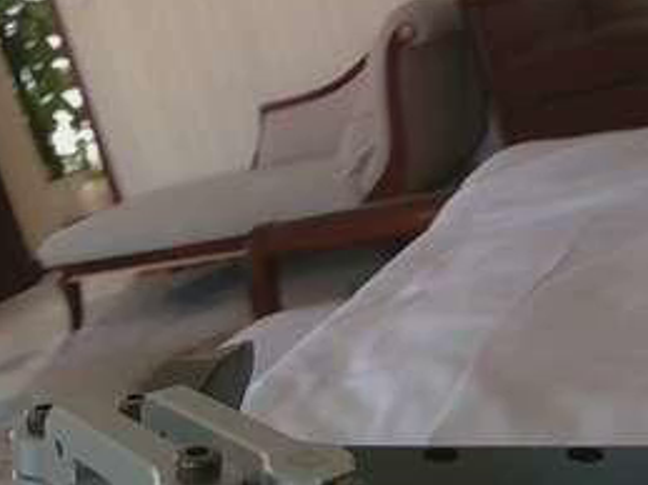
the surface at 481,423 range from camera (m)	0.72
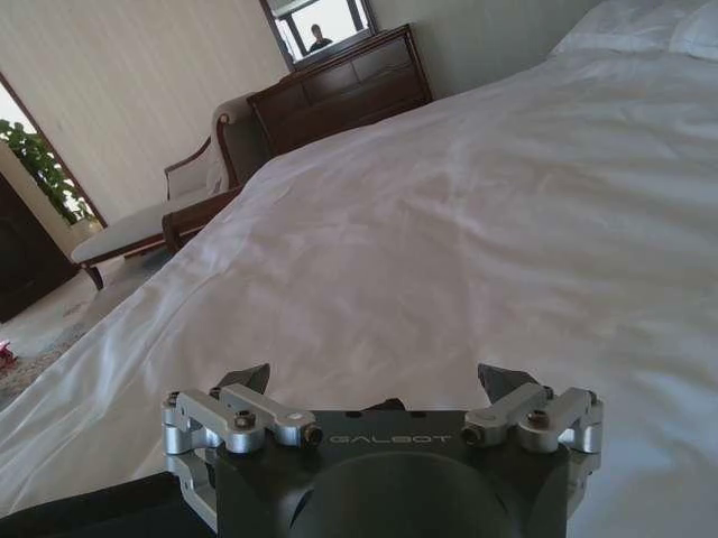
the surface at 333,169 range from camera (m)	1.03
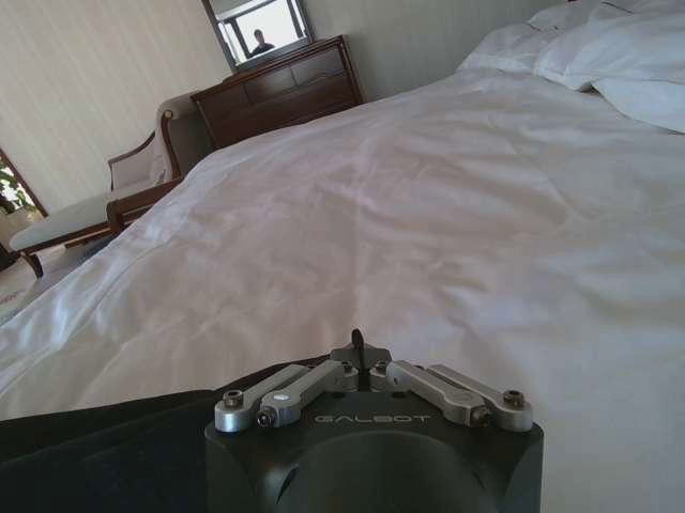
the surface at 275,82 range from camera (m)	2.93
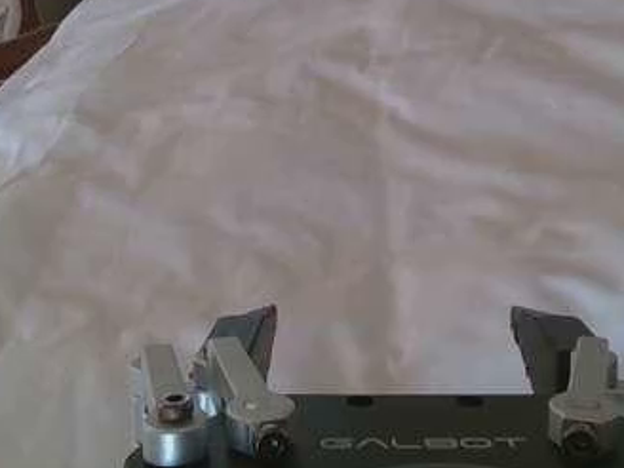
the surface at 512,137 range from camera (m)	0.56
